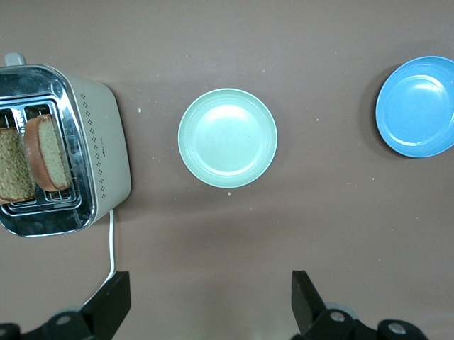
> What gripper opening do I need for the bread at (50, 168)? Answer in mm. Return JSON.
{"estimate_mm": 44}
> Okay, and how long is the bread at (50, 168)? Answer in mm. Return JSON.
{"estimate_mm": 100}
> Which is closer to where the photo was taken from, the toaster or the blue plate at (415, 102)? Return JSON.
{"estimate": "toaster"}
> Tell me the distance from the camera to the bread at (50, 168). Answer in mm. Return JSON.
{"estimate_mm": 363}
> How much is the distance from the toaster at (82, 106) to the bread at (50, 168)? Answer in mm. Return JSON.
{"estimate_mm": 104}
